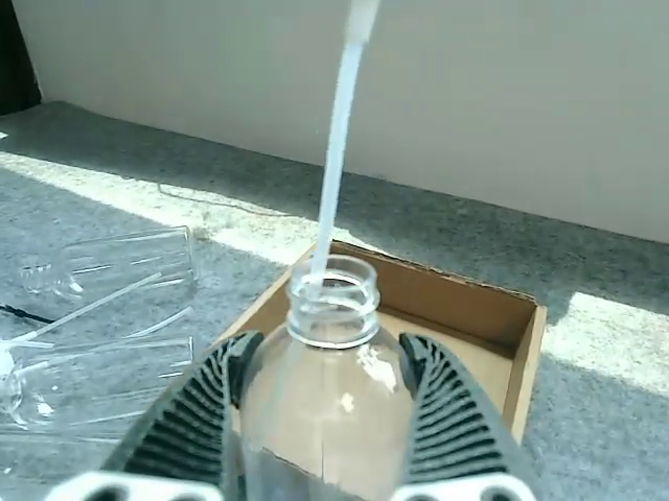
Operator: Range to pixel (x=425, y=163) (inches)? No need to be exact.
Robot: Roughly 19 in from the viewpoint.
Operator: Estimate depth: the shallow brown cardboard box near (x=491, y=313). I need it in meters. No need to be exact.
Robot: Maybe 0.30 m.
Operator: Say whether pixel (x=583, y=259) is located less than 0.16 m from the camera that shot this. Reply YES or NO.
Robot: NO.
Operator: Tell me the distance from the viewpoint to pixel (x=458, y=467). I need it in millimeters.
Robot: About 81 mm from the camera.
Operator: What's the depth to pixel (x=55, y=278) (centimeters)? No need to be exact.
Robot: The depth is 35 cm.
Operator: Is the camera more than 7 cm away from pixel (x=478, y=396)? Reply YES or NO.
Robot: YES.
